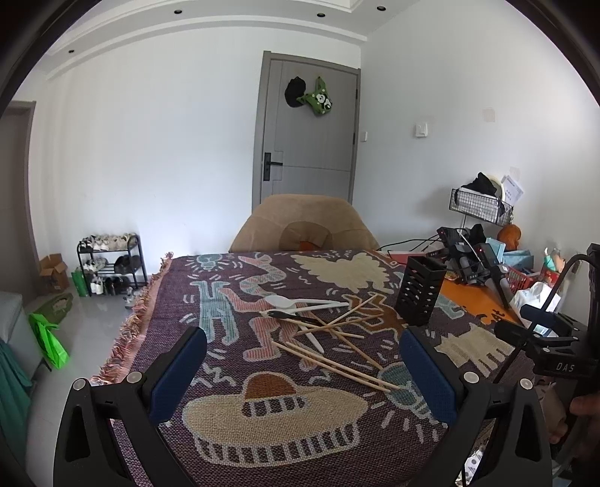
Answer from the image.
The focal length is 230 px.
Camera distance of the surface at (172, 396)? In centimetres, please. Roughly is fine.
Roughly 7 cm
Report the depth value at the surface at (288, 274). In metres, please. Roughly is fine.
Roughly 0.59 m
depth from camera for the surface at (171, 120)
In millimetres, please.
Roughly 1352 mm
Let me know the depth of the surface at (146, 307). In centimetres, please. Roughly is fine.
Roughly 39 cm
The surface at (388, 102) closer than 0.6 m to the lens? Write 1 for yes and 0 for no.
0
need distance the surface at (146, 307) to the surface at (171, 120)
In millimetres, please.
Roughly 1691 mm
